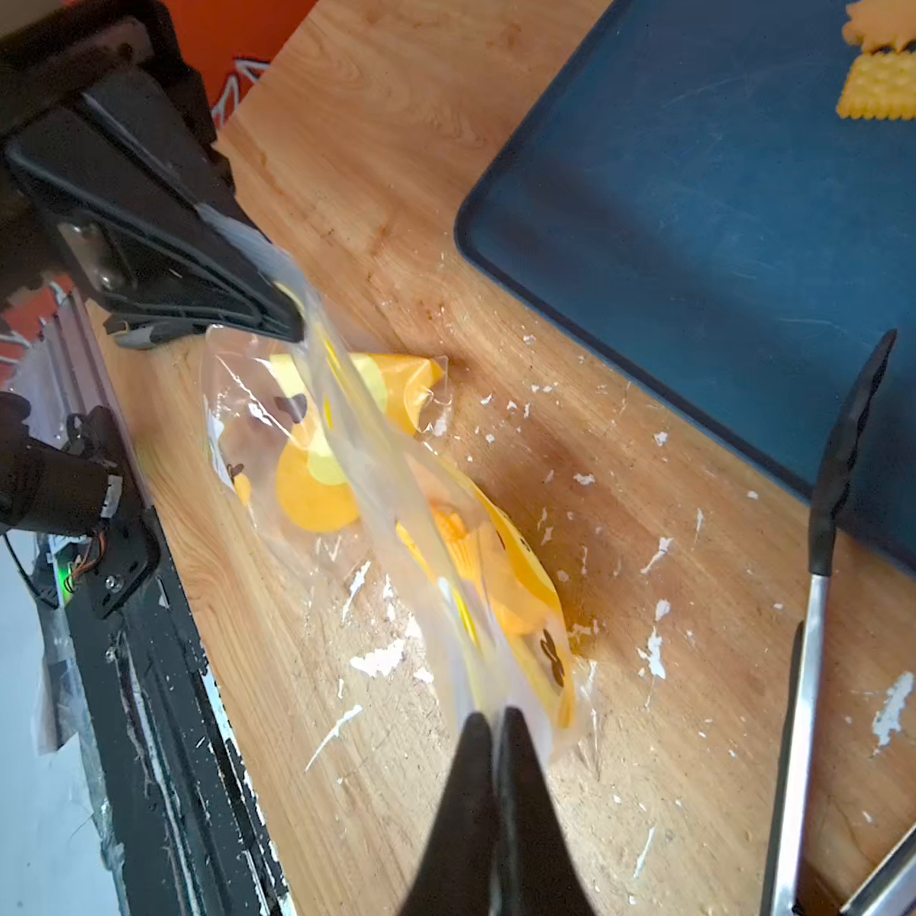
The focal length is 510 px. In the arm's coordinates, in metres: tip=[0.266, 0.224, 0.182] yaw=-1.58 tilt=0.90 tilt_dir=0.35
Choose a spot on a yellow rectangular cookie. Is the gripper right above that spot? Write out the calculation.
Yellow rectangular cookie: pixel (901, 87)
Spot straight below the gripper: (646, 687)
Gap right in the picture ≈ 0.151 m
Gap up in the picture ≈ 0.257 m
Picture right, in the arm's axes = (cos(yaw), sin(yaw)) = (cos(-1.58), sin(-1.58)) = (-0.009, -1.000)
Picture up, in the arm's axes = (-sin(yaw), cos(yaw)) = (1.000, -0.009)
Move = gap right × picture right + gap up × picture up = 0.151 × (-0.009, -1.000) + 0.257 × (1.000, -0.009) = (0.256, -0.153) m
Goal = tip + move = (0.266, 0.224) + (0.256, -0.153) = (0.522, 0.071) m
Length of the move = √(0.256² + (-0.153)²) = 0.298 m
Lined up (within 0.02 m)? 0.298 ≥ 0.02, so no
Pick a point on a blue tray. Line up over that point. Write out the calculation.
Blue tray: pixel (727, 230)
Spot straight below the gripper: (646, 687)
Gap right in the picture ≈ 0.066 m
Gap up in the picture ≈ 0.216 m
Picture right, in the arm's axes = (cos(yaw), sin(yaw)) = (cos(-1.58), sin(-1.58)) = (-0.009, -1.000)
Picture up, in the arm's axes = (-sin(yaw), cos(yaw)) = (1.000, -0.009)
Move = gap right × picture right + gap up × picture up = 0.066 × (-0.009, -1.000) + 0.216 × (1.000, -0.009) = (0.215, -0.068) m
Goal = tip + move = (0.266, 0.224) + (0.215, -0.068) = (0.481, 0.156) m
Length of the move = √(0.215² + (-0.068)²) = 0.225 m
Lined up to begin with (within 0.02 m)? 0.225 ≥ 0.02, so no
